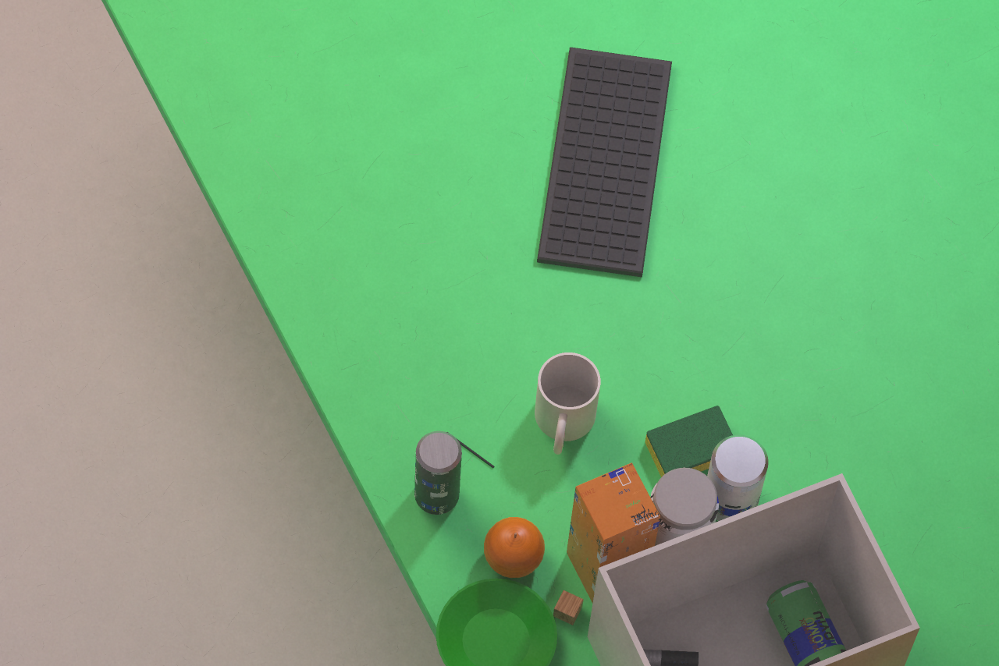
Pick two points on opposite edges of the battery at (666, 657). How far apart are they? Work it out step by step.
Physical span ≈ 5.9 cm
Edge pixels: (647, 657), (698, 657)
Span in pixels = 698 - 647 = 51 px
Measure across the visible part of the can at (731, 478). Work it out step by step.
Physical span ≈ 6.6 cm
Edge pixels: (707, 472), (763, 486)
Span in pixels = sqrt((763 - 707)^2 + (486 - 472)^2) = 58 px
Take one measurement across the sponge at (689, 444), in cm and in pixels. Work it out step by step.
Physical span ≈ 9.9 cm
Edge pixels: (653, 459), (729, 430)
Span in pixels = sqrt((729 - 653)^2 + (459 - 430)^2) = 81 px
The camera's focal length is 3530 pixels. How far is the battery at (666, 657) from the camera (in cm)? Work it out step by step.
Depth = focal length * physical span / span in pixels = 3530 * 5.9 / 51 = 408.4 cm
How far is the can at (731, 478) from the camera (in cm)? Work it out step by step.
Depth = focal length * physical span / span in pixels = 3530 * 6.6 / 58 = 401.7 cm
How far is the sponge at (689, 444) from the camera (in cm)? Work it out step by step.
Depth = focal length * physical span / span in pixels = 3530 * 9.9 / 81 = 431.4 cm
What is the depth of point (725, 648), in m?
4.105
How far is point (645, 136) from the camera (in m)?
4.374
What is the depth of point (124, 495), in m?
4.861
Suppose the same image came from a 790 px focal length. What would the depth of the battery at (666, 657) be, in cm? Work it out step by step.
Depth = focal length * physical span / span in pixels = 790 * 5.9 / 51 = 91.4 cm
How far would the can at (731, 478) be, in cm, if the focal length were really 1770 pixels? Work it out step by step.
Depth = focal length * physical span / span in pixels = 1770 * 6.6 / 58 = 201.4 cm
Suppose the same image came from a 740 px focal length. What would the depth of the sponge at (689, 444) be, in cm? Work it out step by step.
Depth = focal length * physical span / span in pixels = 740 * 9.9 / 81 = 90.4 cm
